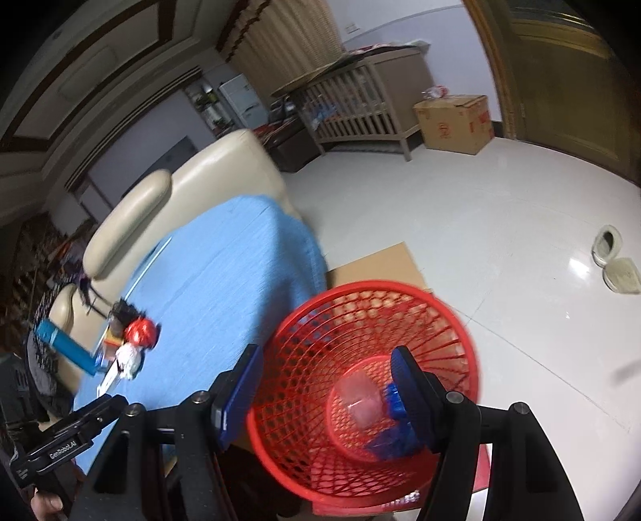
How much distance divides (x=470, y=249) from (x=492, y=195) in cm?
44.3

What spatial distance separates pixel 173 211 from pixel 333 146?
2.225 m

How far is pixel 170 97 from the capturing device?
2884 millimetres

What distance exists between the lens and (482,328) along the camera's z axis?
68.7cm

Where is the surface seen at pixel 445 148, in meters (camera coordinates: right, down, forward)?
(0.887, -0.983, 1.452)

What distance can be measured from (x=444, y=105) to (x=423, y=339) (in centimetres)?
169.9

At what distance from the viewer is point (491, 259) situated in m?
0.822

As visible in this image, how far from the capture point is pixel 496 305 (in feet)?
2.312

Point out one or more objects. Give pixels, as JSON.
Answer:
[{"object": "red plastic mesh basket", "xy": [461, 333]}, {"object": "crumpled blue foil wrapper", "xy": [387, 443]}]

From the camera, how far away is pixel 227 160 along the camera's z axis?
0.772 m

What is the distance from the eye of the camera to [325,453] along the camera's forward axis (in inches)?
9.68

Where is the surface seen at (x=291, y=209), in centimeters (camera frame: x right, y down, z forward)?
(-14.9, -33.1, 108.3)

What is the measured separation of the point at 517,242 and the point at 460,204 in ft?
1.278

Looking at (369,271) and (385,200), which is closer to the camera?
(369,271)

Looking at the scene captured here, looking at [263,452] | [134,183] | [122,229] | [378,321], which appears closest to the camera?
[263,452]

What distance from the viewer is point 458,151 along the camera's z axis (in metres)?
1.381

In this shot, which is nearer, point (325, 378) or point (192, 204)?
point (325, 378)

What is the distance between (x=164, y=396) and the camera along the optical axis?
9.51 inches
